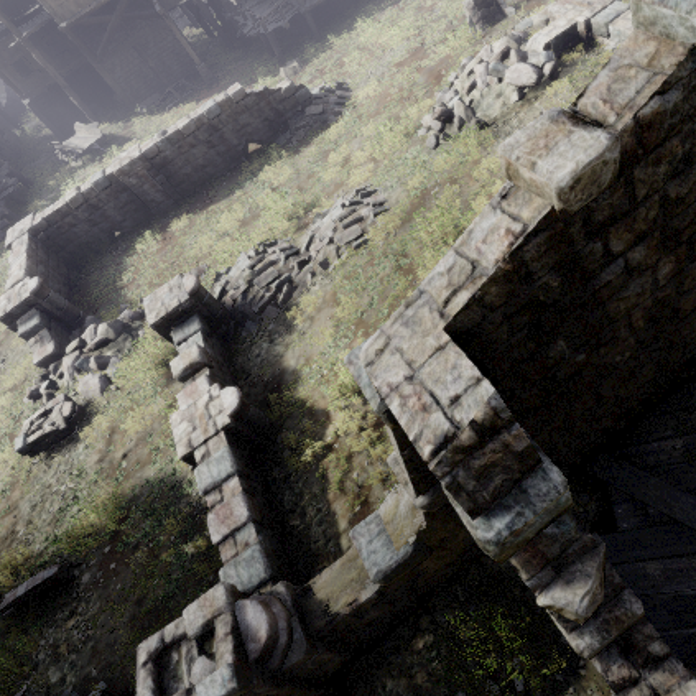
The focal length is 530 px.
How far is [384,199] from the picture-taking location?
1553 cm

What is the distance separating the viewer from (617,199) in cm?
417

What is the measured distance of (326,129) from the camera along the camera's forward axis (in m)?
21.7

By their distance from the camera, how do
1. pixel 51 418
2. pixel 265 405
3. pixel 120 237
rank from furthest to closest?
pixel 120 237, pixel 51 418, pixel 265 405

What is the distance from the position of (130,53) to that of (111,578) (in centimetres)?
3157

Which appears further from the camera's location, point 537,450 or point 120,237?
point 120,237

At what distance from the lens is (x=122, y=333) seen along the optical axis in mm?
18045

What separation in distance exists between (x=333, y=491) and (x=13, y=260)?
16.8m

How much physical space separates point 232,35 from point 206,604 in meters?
38.9

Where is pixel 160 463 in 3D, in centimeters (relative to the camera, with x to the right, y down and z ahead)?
(-448, 279, 1381)

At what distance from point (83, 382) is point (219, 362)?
17.5ft

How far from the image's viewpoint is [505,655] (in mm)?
7124

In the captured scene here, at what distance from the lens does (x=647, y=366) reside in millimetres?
6364

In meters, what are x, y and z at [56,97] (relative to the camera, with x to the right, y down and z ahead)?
(-18.81, -16.56, 36.96)

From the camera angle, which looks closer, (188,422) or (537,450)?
(537,450)

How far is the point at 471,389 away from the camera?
12.6 feet

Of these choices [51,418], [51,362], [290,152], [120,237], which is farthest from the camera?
[120,237]

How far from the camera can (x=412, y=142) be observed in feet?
54.8

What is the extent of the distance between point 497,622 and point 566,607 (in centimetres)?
258

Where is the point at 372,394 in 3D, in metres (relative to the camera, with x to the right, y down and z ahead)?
(0.25, 0.40, 4.67)

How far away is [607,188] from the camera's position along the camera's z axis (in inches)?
155

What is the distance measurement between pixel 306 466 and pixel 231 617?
4.52m
